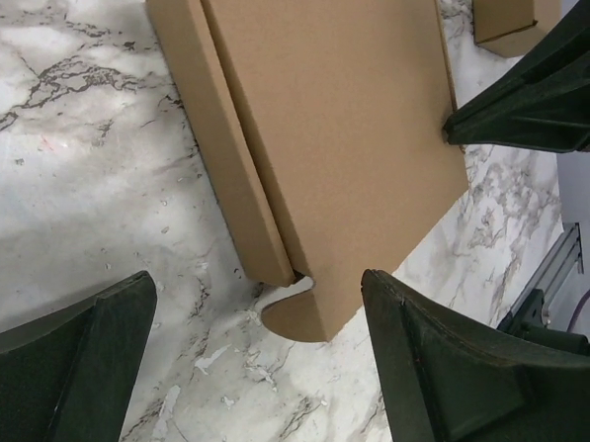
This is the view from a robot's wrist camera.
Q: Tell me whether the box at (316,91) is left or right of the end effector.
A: Right, no doubt.
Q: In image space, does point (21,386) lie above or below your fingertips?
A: In the photo, point (21,386) is below the fingertips.
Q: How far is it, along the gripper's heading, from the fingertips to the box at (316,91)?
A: Approximately 0.080 metres.
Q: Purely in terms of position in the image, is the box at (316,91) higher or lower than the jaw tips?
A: The box at (316,91) is higher in the image.
